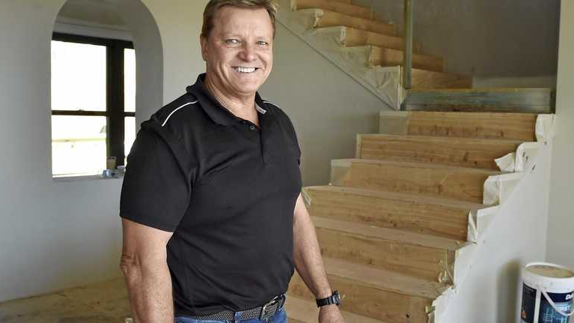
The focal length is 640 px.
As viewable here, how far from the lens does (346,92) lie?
4479 mm

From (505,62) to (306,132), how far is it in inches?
64.0

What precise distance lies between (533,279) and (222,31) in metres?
2.11

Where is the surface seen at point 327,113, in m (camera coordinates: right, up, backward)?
(0.29, 0.35, -4.60)

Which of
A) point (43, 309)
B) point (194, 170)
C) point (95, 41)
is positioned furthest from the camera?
point (95, 41)

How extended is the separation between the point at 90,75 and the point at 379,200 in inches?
245

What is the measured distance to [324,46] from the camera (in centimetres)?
456

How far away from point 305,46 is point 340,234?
189cm

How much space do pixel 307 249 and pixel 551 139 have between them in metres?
2.31

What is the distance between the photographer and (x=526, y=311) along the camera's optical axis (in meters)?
2.93

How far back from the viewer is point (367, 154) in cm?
393

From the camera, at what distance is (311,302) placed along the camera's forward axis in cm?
311

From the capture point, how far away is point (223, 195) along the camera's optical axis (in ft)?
4.59

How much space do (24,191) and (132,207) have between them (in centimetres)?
339

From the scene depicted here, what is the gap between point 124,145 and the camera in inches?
345

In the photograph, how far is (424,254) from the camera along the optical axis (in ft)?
9.56

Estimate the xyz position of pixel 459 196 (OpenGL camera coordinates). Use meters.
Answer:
(0.89, -0.18, -3.27)

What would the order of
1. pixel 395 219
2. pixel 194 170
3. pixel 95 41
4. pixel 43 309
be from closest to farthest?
pixel 194 170 → pixel 395 219 → pixel 43 309 → pixel 95 41

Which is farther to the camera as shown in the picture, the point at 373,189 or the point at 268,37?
the point at 373,189

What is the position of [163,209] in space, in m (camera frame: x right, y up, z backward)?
(-0.25, -0.10, -1.31)

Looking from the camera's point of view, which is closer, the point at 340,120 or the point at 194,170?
the point at 194,170

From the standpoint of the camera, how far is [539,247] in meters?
3.58

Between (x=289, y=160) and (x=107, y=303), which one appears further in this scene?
(x=107, y=303)
